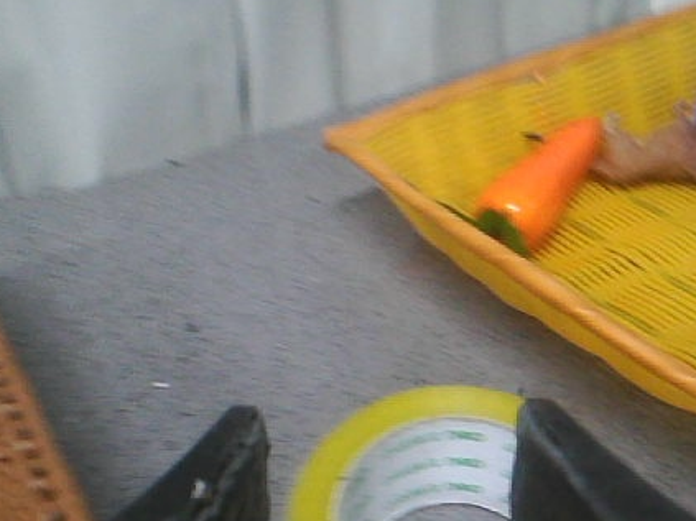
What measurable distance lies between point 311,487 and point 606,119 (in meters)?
0.332

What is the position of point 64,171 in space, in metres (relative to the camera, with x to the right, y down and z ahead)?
(-0.192, -0.060, 0.564)

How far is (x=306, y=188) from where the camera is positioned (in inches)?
21.13

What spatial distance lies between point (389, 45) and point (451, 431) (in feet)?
1.371

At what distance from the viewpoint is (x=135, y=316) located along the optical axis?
43.8 centimetres

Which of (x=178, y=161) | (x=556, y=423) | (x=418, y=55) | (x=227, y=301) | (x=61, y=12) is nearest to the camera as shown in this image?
(x=556, y=423)

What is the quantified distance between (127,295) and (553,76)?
292mm

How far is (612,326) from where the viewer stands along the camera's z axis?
0.992ft

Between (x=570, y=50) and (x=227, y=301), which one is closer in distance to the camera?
(x=227, y=301)

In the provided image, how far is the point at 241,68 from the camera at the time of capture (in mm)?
571

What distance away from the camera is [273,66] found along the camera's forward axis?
585 mm

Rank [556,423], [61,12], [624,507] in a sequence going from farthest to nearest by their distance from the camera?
[61,12] > [556,423] > [624,507]

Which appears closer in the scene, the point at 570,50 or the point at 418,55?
the point at 570,50

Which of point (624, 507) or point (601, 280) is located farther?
point (601, 280)

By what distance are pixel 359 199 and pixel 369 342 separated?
0.140m

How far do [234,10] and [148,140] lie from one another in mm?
105

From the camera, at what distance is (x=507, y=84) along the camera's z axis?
1.634ft

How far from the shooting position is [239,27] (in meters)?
0.554

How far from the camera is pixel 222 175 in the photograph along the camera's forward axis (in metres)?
0.560

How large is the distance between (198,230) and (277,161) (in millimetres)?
94

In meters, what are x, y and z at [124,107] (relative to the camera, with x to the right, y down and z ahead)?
(-0.146, -0.100, 0.539)

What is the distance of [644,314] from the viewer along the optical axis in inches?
15.49

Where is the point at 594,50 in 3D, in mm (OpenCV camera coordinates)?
(160, -137, 523)
